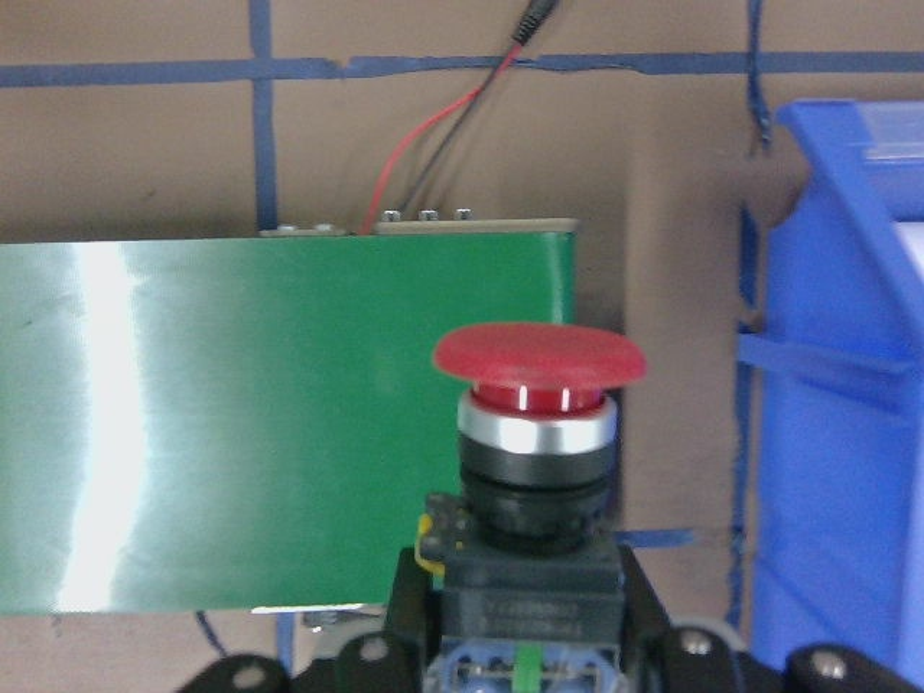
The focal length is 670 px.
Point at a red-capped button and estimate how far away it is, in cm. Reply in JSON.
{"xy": [524, 367], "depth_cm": 12.3}
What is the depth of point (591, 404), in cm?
12.8
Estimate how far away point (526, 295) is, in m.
0.267
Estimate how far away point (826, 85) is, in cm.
32.8
